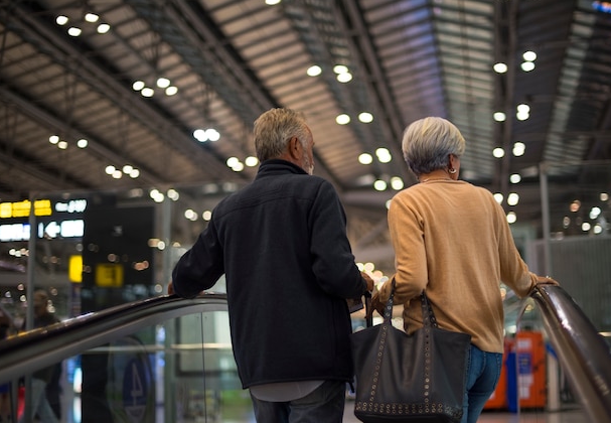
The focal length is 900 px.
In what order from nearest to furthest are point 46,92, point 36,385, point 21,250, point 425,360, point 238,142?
point 425,360 → point 36,385 → point 21,250 → point 46,92 → point 238,142

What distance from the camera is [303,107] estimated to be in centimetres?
2340

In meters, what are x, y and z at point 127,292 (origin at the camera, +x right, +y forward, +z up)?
(-1.92, 9.75, -0.88)

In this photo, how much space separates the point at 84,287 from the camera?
379 inches

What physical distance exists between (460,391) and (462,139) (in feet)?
2.54

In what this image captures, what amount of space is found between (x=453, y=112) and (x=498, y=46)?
7.07 metres

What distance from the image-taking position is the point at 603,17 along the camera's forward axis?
1703 cm

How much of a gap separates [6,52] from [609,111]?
48.4ft

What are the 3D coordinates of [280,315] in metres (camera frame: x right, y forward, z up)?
(-0.07, 2.46, -0.28)

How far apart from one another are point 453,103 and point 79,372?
841 inches

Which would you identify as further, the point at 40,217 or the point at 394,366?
the point at 40,217

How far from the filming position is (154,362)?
23.0ft

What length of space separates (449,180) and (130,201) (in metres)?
7.80

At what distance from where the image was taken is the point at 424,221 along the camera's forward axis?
261 cm

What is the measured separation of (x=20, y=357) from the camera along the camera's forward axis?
2122 millimetres

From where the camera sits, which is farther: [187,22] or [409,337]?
[187,22]

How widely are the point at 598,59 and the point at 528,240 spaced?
10.4 metres

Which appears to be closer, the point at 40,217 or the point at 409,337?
the point at 409,337

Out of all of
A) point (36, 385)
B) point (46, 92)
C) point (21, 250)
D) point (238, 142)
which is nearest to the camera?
point (36, 385)

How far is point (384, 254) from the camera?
32.3 metres

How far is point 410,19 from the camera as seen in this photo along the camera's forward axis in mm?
18521

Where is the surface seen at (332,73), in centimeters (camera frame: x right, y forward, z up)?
(58, 1915, 294)

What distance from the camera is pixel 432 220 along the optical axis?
2610mm
